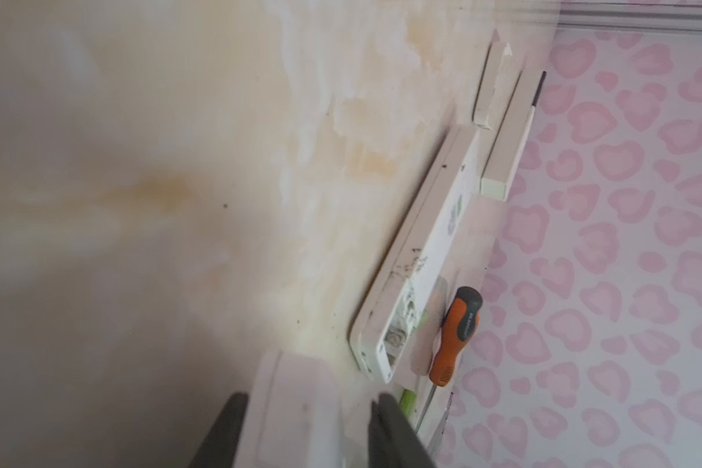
Tell me the sideways offset of the orange-handled screwdriver at (458, 326) relative to the end effector.
right 15.4 centimeters
Would the gripper still be short of the orange-handled screwdriver at (458, 326) after advancing 40 centimeters in the direction it points? (yes/no)
no
